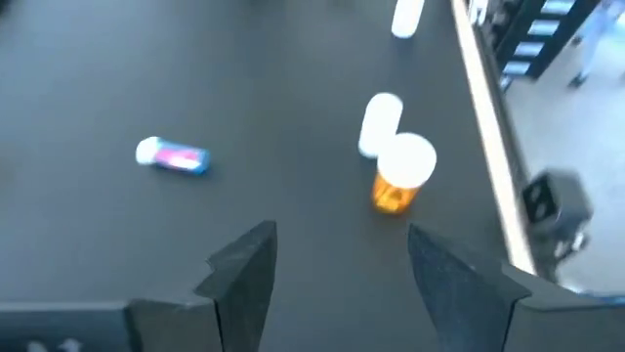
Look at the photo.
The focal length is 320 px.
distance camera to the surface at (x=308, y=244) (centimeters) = 29.2
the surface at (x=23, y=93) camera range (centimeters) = 38.9
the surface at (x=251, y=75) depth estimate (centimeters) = 40.3
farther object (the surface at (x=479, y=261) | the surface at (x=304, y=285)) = surface at (x=304, y=285)
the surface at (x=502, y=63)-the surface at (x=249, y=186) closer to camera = surface at (x=249, y=186)
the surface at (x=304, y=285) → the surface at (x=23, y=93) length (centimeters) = 42.0
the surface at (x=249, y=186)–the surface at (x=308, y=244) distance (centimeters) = 8.6
